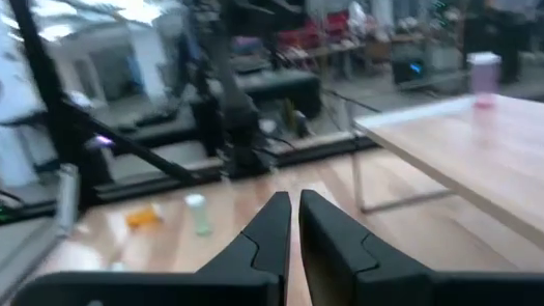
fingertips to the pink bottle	right by 25.5 centimeters, then up by 1.2 centimeters, then forward by 31.4 centimeters
